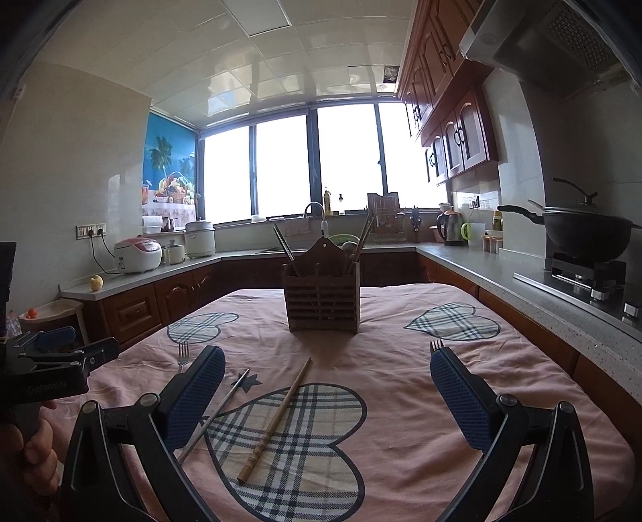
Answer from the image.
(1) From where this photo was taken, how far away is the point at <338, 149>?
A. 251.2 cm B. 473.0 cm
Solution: A.
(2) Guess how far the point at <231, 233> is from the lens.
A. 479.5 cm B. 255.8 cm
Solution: B.
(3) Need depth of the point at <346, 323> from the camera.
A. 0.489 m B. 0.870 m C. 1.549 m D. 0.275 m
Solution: A.
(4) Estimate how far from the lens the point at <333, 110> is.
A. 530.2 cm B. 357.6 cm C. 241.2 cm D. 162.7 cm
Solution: C.
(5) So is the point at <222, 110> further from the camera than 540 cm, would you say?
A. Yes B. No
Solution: B.
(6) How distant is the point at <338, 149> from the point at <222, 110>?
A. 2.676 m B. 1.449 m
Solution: B.
